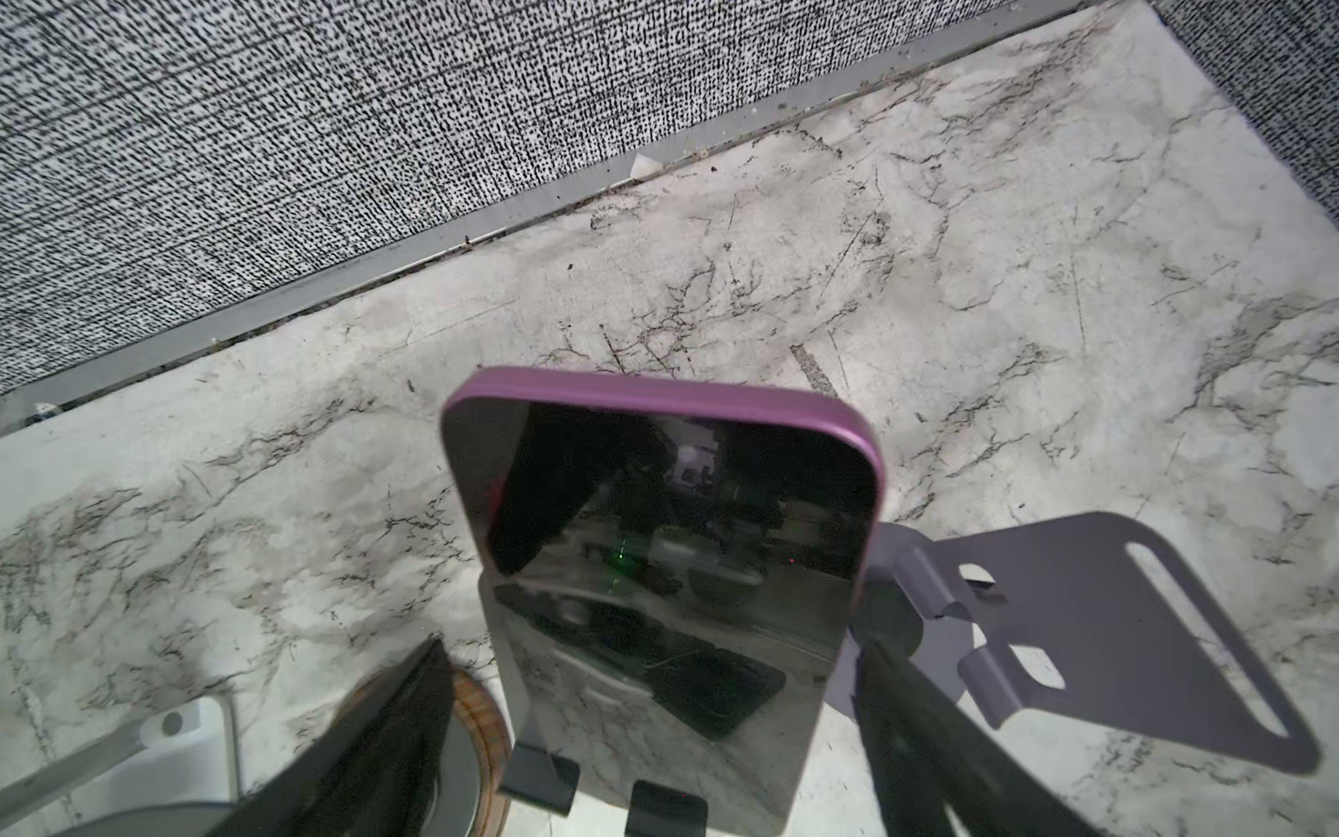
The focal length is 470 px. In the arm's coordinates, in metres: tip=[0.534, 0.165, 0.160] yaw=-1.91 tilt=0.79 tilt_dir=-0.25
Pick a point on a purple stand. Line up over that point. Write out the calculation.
Purple stand: at (1130, 637)
Where the gripper would land: (647, 663)
Gap right in the picture ≈ 0.122 m
Gap up in the picture ≈ 0.001 m
Picture right, in the arm's axes = (cos(yaw), sin(yaw)) = (cos(-1.91), sin(-1.91)) = (-0.333, -0.943)
Picture up, in the arm's axes = (-sin(yaw), cos(yaw)) = (0.943, -0.333)
Move = gap right × picture right + gap up × picture up = 0.122 × (-0.333, -0.943) + 0.001 × (0.943, -0.333) = (-0.040, -0.115) m
Goal = tip + move = (0.534, 0.165) + (-0.040, -0.115) = (0.494, 0.050) m
Length of the move = √((-0.040)² + (-0.115)²) = 0.122 m
Already lined up (within 0.02 m)? 0.122 ≥ 0.02, so no
